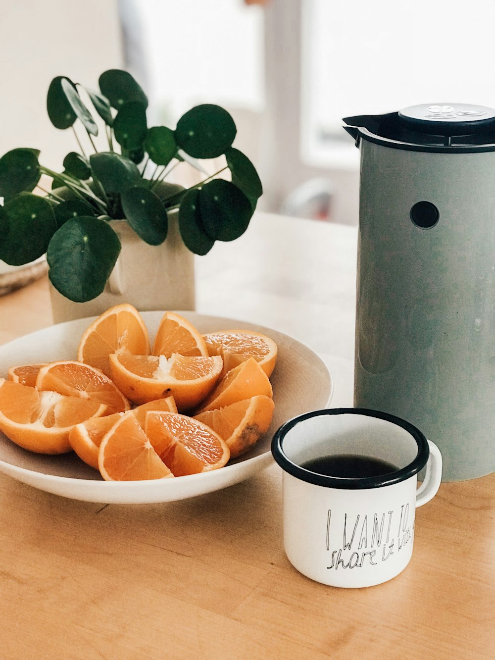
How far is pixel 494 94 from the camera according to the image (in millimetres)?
2746

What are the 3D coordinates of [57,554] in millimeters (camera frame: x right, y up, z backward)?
(-160, -188, -605)

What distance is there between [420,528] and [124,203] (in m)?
0.46

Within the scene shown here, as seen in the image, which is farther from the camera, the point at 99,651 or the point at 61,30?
the point at 61,30

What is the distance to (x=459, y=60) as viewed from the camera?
9.06 ft

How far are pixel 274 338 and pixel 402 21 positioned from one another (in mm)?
2436

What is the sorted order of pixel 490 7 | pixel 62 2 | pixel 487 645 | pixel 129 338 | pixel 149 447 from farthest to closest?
1. pixel 490 7
2. pixel 62 2
3. pixel 129 338
4. pixel 149 447
5. pixel 487 645

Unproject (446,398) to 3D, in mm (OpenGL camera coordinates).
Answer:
(177, -61, -642)

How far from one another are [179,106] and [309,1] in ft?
2.39

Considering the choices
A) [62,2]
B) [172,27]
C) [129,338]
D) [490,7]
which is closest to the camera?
[129,338]

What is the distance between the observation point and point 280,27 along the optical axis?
3121 millimetres

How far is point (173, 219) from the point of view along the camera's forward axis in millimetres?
858

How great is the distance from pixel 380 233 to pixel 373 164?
0.19 feet

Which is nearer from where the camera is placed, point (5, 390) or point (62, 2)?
point (5, 390)

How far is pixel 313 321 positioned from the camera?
106cm

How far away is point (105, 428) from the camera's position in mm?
628

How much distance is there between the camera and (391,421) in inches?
22.6

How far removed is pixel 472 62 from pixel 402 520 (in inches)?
102

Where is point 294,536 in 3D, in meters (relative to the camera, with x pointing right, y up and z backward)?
(0.04, -0.16, -0.55)

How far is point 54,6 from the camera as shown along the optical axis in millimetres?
1508

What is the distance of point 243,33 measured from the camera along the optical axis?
10.5ft

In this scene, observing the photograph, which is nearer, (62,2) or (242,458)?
(242,458)

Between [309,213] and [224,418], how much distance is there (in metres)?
2.40
